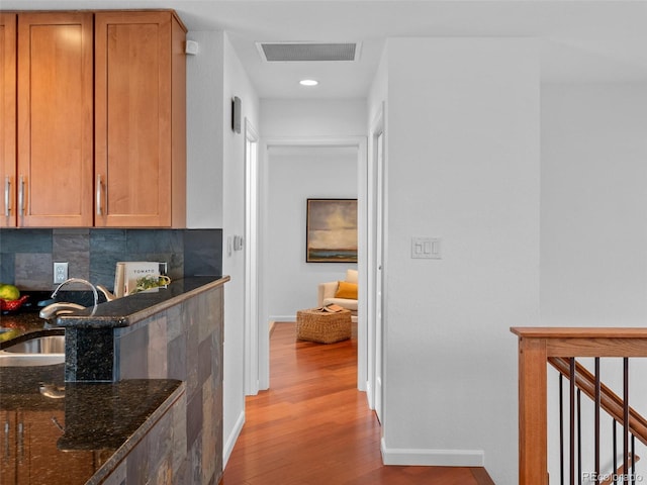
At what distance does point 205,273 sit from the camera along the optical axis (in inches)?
114

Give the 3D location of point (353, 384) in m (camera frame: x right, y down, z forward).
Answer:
(0.25, 1.19, 4.56)

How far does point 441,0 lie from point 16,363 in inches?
94.0

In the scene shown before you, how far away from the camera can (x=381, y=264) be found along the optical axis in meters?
3.71

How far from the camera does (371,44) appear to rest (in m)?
3.10

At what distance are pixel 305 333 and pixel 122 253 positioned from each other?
3557 millimetres

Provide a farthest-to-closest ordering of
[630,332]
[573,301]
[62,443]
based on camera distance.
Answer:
1. [573,301]
2. [630,332]
3. [62,443]

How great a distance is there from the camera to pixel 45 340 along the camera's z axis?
7.88ft

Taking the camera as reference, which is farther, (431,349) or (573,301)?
(573,301)

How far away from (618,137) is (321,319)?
3.51 m

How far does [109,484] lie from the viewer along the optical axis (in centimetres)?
102

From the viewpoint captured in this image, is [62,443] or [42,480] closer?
[42,480]

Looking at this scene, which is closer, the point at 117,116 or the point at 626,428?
the point at 626,428

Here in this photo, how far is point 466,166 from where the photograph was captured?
300 centimetres

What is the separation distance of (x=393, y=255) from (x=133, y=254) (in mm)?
1431

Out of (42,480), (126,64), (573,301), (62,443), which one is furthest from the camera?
(573,301)

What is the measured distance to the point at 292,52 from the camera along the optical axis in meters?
3.23

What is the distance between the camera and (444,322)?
3.02 meters

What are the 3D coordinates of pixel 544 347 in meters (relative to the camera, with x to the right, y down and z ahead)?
(0.85, 0.40, 2.08)

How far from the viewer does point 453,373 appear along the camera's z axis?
3.00m

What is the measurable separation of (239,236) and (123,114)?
104 centimetres

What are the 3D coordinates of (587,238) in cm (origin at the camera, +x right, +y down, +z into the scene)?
(192, -3, 396)

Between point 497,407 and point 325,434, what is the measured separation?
109cm
